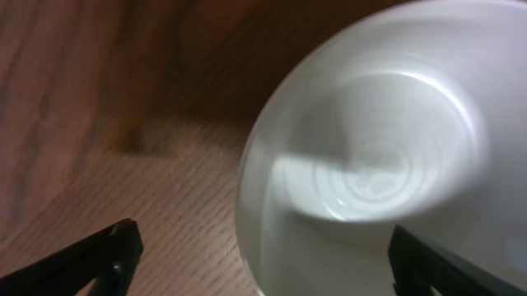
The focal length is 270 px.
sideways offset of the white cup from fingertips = right 5.7 centimeters
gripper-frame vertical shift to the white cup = up 2.1 centimeters
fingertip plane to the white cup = 3.8 centimeters
